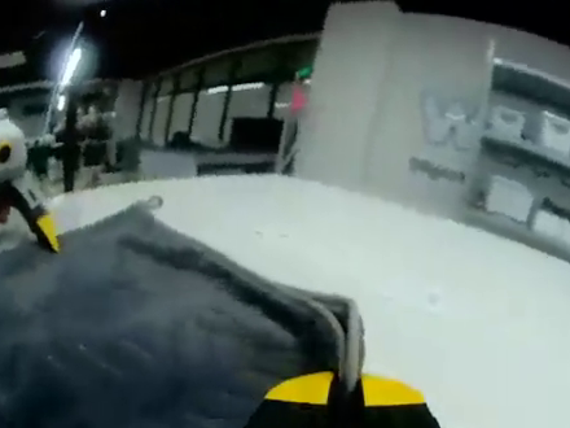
- What's the camera's distance to the spot at [390, 375]? Give it in inches. Number only.
= 5.4
- Please report the distance between the lens and the spot at [106, 288]. Give it in inches. Number only.
= 7.2
- Along the viewing direction, how far away is the spot at [524, 318]? Give it in inches. Number only.
= 7.8
